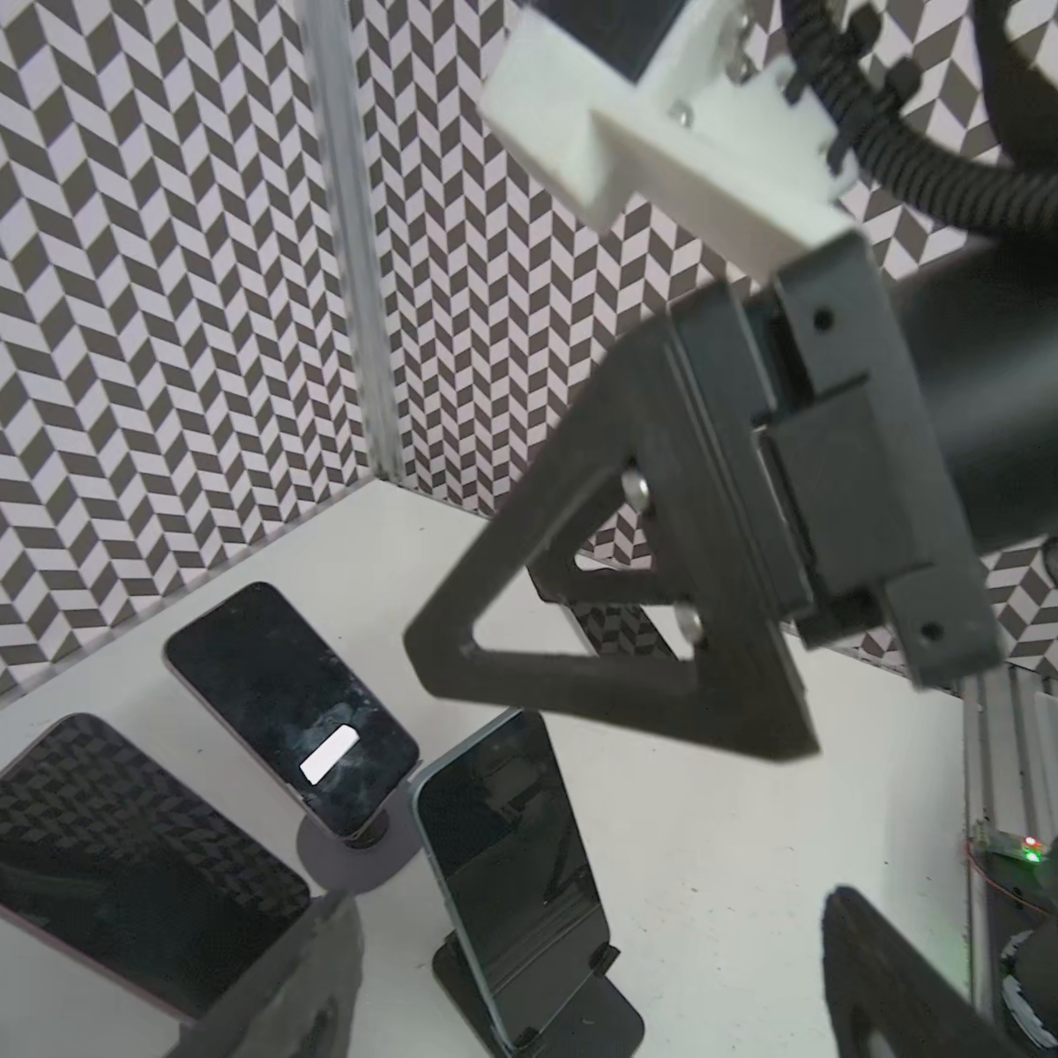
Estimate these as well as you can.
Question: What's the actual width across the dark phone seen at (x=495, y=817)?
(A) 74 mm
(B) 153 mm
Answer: (A)

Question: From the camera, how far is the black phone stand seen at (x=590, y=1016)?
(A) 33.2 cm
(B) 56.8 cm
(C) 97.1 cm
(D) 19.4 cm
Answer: (A)

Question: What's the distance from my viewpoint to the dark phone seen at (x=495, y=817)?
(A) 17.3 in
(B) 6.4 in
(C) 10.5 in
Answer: (C)

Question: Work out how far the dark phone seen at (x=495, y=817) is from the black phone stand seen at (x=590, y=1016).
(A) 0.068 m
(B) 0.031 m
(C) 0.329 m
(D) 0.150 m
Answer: (D)

